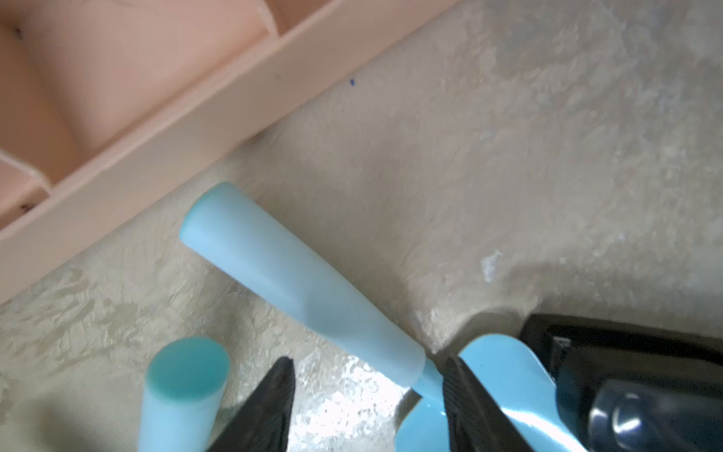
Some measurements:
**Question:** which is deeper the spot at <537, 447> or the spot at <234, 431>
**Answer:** the spot at <537, 447>

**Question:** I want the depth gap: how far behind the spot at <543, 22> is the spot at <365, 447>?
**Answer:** 2.7 cm

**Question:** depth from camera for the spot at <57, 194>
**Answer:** 8.8 cm

